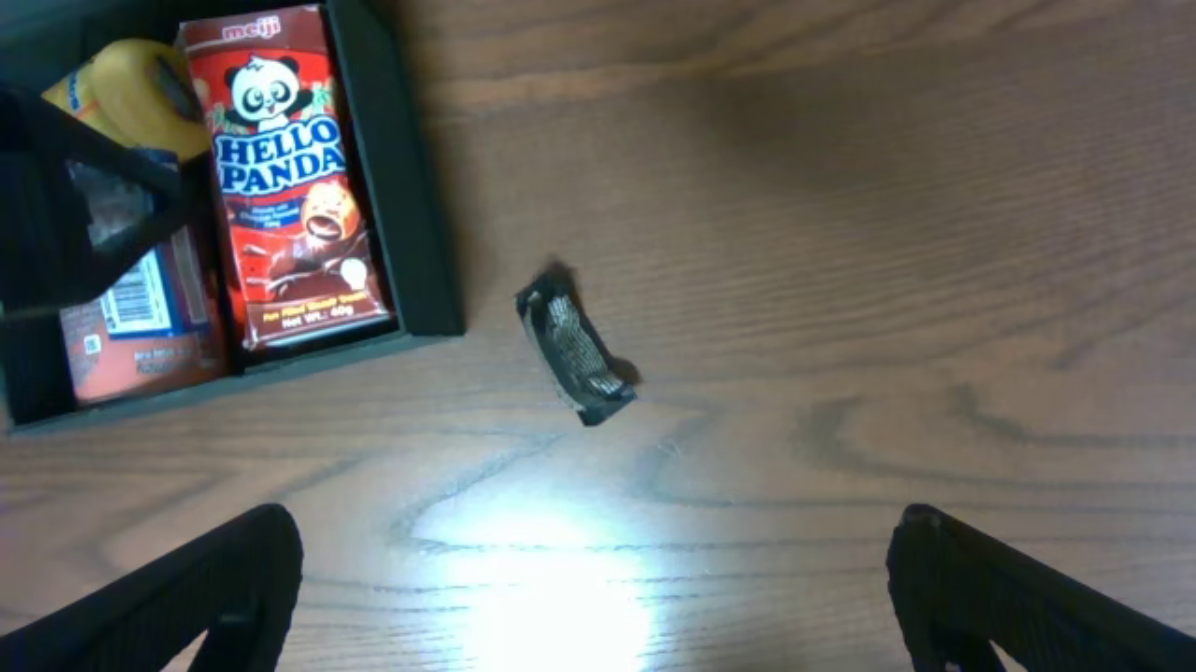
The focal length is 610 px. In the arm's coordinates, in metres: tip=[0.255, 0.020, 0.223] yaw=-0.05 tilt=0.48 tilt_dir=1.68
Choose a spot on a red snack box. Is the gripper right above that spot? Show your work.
Red snack box: pixel (305, 295)
Going straight down, the gripper lands at: (630, 416)
Error right in the image: about -0.135 m
Error up in the image: about 0.057 m
Image right, in the arm's axes = (cos(yaw), sin(yaw)) = (cos(-0.05), sin(-0.05)) = (0.999, -0.050)
Image up, in the arm's axes = (-sin(yaw), cos(yaw)) = (0.050, 0.999)
Move = error right * image right + error up * image up = -0.135 * (0.999, -0.050) + 0.057 * (0.050, 0.999) = (-0.132, 0.064) m
New position = tip + move = (0.255, 0.020) + (-0.132, 0.064) = (0.123, 0.084) m
Distance to move = sqrt((-0.132)^2 + 0.064^2) = 0.147 m
Lined up (within 0.02 m)? 0.147 >= 0.02, so no
